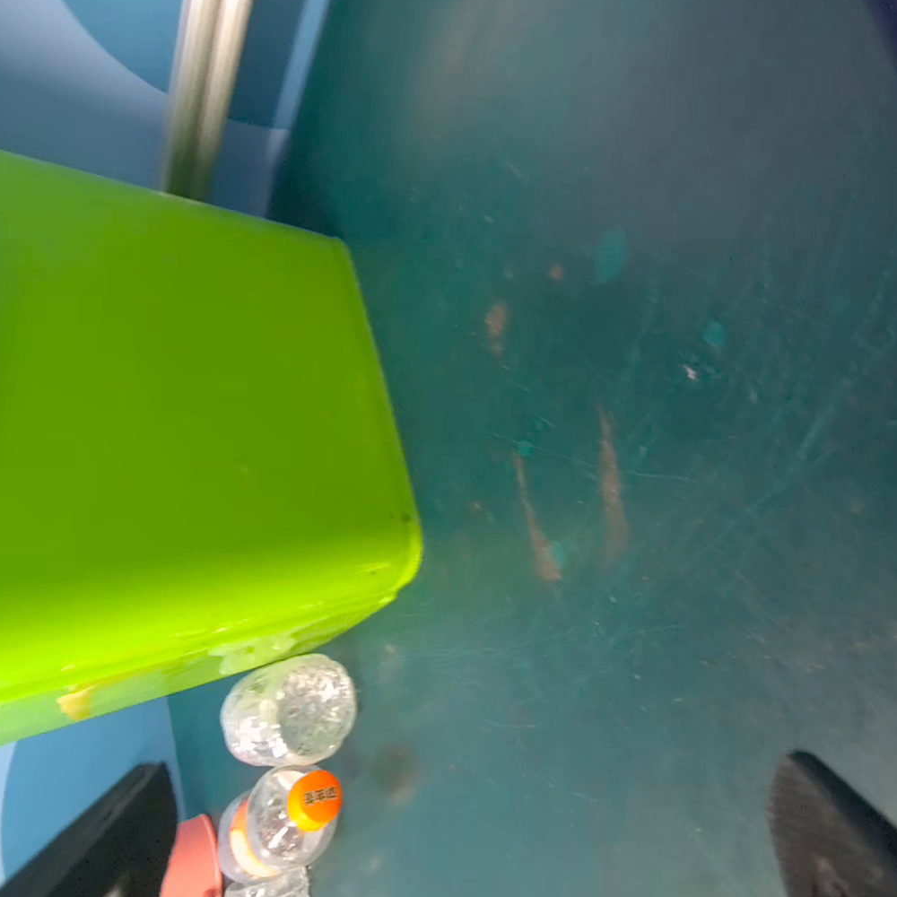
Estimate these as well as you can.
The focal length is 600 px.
Distance and direction, both horizontal and vertical, from the gripper's aim to the orange cap located at (314, 797)?
1) 3.3 inches right and 10.7 inches up 2) 3.3 inches left and 10.7 inches down 3) 3.3 inches left and 10.7 inches up 4) 3.3 inches right and 10.7 inches down
2
Relative to the hand, does the lime-green bin located at (170, 509) fall on the left or right?
1) right 2) left
2
Distance the end effector must still advance to draw level with the orange cap located at (314, 797)?
1) 7.3 inches 2) 3.9 inches
1
